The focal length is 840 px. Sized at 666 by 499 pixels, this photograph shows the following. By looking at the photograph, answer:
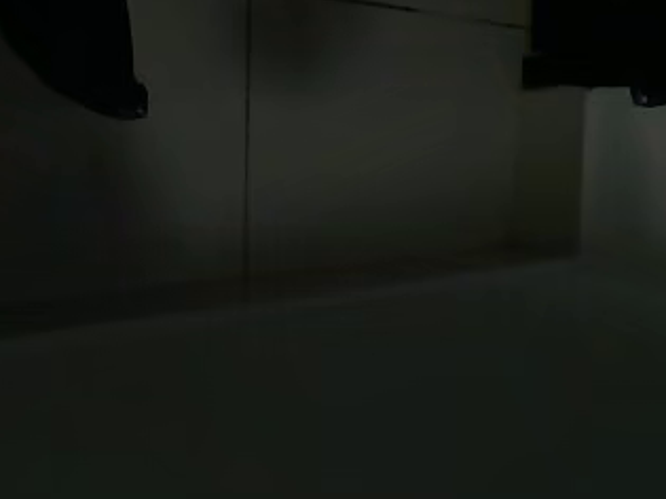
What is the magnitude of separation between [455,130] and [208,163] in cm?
26.2

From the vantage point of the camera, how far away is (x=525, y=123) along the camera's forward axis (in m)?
0.88

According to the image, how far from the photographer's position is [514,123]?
862mm

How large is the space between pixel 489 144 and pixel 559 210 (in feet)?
0.36

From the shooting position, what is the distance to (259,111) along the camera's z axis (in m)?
0.69

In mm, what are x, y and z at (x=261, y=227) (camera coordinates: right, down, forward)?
(-62, -19, 714)

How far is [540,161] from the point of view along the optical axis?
86.8cm

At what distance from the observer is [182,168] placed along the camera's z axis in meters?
0.66

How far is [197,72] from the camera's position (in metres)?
0.66

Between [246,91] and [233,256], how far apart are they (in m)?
0.14

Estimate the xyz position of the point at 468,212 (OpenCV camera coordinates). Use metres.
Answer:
(0.134, -0.037, 0.838)

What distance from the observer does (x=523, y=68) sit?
859 millimetres

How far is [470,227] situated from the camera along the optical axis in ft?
2.77

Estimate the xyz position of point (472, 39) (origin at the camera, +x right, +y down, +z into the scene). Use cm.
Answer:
(13.5, -20.5, 80.9)

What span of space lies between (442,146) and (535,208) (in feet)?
0.47

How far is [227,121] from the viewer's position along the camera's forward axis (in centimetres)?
67.7
